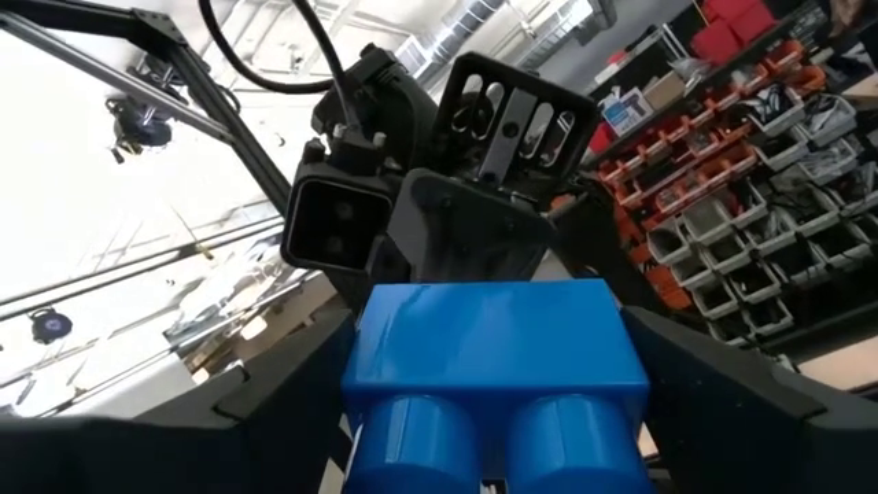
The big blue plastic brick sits 0.9 inches from the gripper's fingertips.
